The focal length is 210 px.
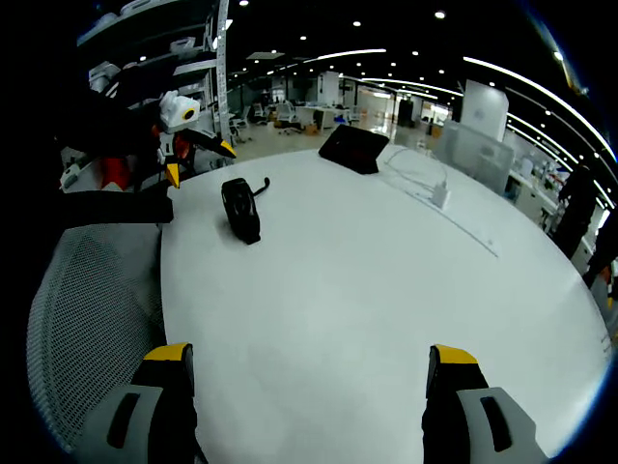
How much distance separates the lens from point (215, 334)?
0.657 feet

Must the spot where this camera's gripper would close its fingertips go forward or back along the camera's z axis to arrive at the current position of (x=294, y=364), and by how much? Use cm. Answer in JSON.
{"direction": "forward", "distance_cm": 5.4}

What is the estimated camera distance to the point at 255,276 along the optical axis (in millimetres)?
266

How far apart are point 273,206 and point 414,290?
0.298 m

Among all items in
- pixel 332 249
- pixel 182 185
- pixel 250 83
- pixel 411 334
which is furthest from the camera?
pixel 250 83

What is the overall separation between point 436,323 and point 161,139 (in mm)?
523

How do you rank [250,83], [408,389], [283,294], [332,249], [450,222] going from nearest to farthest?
[408,389] → [283,294] → [332,249] → [450,222] → [250,83]

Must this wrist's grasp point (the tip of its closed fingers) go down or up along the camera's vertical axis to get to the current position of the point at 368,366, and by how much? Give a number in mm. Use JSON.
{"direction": "down", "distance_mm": 61}

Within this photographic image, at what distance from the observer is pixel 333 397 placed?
0.153 meters

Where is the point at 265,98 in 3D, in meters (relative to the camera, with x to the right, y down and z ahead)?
(-1.168, -3.681, 4.083)

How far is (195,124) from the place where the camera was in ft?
1.012

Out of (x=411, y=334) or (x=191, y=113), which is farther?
(x=191, y=113)

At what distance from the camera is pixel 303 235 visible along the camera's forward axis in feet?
1.083

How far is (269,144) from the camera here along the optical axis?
9.852ft

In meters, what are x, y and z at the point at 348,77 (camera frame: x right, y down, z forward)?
(0.955, -4.376, 3.985)

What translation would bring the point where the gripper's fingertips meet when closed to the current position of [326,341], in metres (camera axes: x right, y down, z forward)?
(0.012, 0.040, 0.073)

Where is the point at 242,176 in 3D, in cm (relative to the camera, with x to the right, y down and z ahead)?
(-19.5, -19.4, 53.4)

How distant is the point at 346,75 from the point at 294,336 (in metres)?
6.046

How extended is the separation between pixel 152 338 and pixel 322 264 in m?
0.261

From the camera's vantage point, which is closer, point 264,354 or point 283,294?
point 264,354

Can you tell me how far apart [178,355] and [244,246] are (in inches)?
9.53

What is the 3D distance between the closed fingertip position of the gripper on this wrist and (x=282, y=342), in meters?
0.090

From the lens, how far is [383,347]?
0.623 ft

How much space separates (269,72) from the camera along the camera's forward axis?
3757 mm

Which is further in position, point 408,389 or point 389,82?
point 389,82

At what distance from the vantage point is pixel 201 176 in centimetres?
56.4

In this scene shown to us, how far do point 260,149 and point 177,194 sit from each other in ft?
9.050
